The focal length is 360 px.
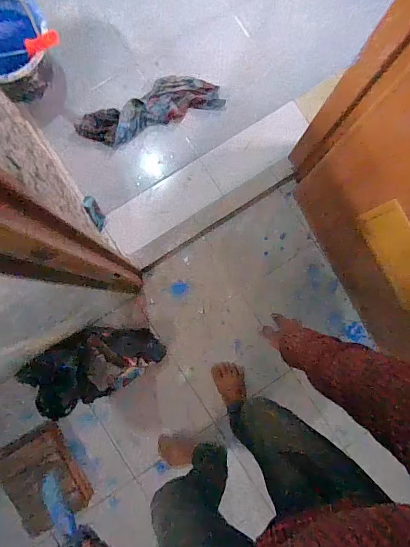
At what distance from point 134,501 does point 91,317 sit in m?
0.559

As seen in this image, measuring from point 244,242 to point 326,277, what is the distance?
0.934 feet

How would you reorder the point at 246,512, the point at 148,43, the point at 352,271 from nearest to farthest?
the point at 246,512 < the point at 352,271 < the point at 148,43

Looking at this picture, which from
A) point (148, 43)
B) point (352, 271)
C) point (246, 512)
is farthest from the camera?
point (148, 43)

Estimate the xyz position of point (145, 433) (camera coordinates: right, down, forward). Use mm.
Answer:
(-185, 499, 1128)

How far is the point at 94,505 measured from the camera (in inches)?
41.68

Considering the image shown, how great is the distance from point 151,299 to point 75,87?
2.538 ft

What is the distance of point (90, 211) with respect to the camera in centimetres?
119.2

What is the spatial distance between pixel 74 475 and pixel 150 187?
937 mm

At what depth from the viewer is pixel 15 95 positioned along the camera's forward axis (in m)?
1.109

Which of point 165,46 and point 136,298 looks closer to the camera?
point 136,298

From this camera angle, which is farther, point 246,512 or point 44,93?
point 44,93

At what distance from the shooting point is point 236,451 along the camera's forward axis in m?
1.082

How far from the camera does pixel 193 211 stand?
1.225 meters

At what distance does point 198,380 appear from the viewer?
113.9 centimetres

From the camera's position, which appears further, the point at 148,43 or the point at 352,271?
the point at 148,43

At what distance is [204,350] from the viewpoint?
1154mm

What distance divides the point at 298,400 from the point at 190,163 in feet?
2.789

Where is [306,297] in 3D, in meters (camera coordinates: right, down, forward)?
(0.327, 0.076, 1.161)

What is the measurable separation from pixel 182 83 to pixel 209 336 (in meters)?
0.864

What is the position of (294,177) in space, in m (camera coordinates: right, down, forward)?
(0.283, -0.303, 1.147)

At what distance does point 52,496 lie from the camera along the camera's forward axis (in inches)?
41.50

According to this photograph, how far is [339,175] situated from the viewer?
38.60 inches
